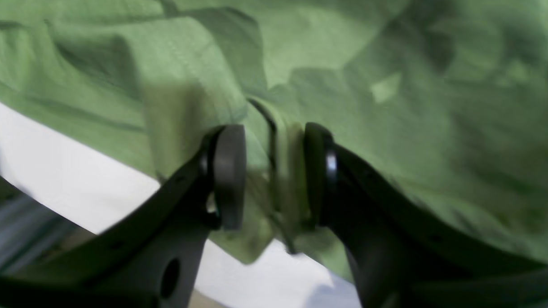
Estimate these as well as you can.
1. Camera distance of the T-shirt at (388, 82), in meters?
0.121 meters
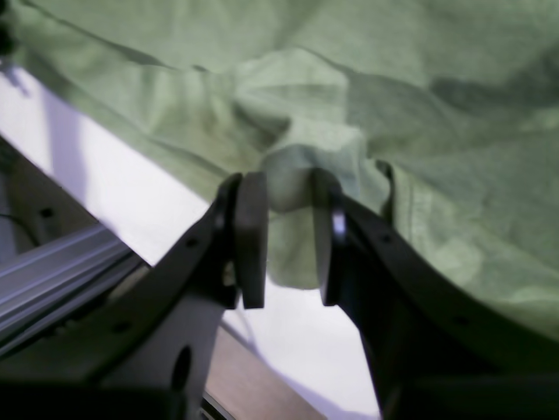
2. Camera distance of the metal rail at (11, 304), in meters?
0.313 meters
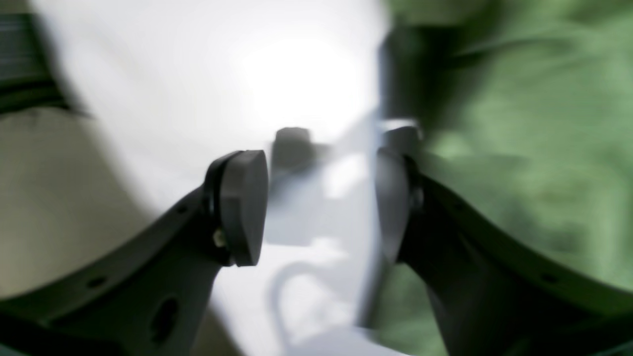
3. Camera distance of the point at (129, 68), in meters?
0.131 meters
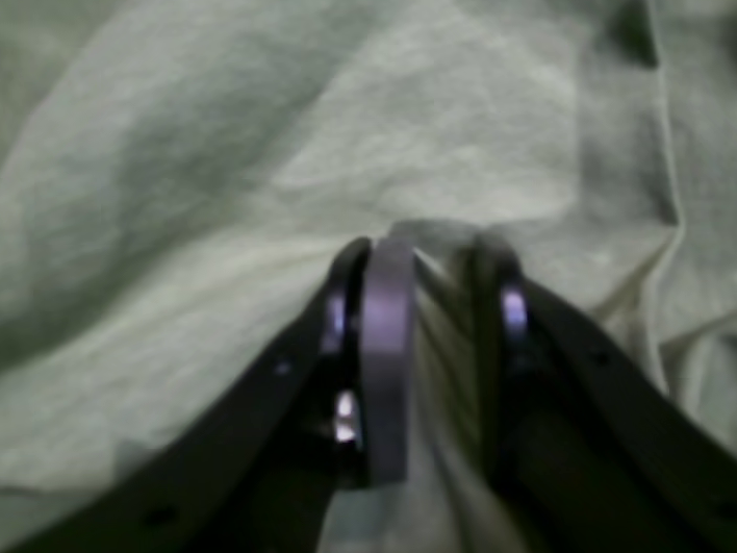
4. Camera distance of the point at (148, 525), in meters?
0.057 meters
